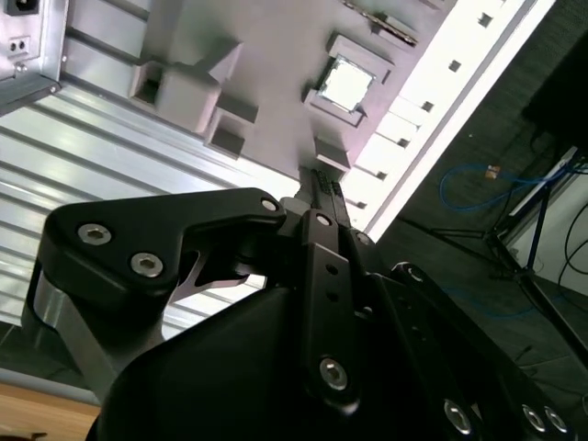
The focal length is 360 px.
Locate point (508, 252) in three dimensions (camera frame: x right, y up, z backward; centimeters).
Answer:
(71.0, -11.1, -119.0)

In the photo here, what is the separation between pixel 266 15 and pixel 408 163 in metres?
0.194

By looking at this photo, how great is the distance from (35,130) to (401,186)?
14.72 inches

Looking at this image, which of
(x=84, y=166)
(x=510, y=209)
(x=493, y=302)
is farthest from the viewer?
(x=493, y=302)

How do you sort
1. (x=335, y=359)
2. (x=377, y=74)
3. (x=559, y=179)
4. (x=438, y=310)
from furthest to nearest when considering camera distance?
(x=559, y=179) > (x=377, y=74) > (x=438, y=310) > (x=335, y=359)

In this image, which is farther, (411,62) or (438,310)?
(411,62)

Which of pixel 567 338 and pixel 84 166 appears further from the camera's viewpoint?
pixel 567 338

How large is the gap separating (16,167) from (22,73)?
127mm

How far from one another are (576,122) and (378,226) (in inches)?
38.79

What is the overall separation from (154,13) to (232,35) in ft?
0.214

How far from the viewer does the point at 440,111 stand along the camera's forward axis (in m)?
0.342

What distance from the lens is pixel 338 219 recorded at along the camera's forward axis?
139 millimetres

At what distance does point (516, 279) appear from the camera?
3.610 ft

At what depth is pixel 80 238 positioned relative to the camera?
72 millimetres

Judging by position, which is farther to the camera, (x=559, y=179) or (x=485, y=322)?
(x=485, y=322)

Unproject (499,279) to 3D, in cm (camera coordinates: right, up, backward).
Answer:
(89.8, -26.7, -157.1)

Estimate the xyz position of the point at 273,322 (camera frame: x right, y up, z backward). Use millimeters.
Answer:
(-4, -23, -79)

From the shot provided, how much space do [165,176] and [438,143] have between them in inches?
11.06

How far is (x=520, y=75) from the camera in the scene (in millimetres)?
1125

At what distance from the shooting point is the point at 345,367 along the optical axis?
0.223 feet

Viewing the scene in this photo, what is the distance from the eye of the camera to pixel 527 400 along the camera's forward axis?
8.5 cm

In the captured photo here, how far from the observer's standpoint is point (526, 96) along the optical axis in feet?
3.801

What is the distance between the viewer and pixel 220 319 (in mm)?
74
